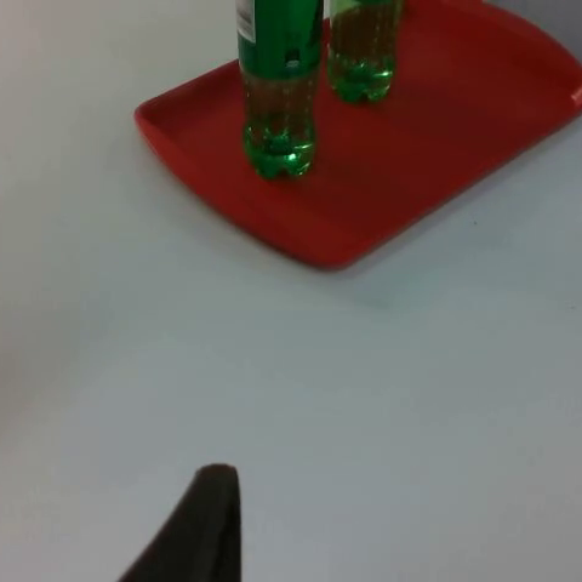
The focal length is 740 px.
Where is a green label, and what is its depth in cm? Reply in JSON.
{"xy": [280, 30], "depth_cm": 50.4}
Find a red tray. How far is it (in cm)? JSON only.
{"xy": [485, 85], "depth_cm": 69.0}
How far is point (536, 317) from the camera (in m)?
0.509
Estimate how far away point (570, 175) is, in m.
0.609
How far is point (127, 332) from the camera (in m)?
0.504
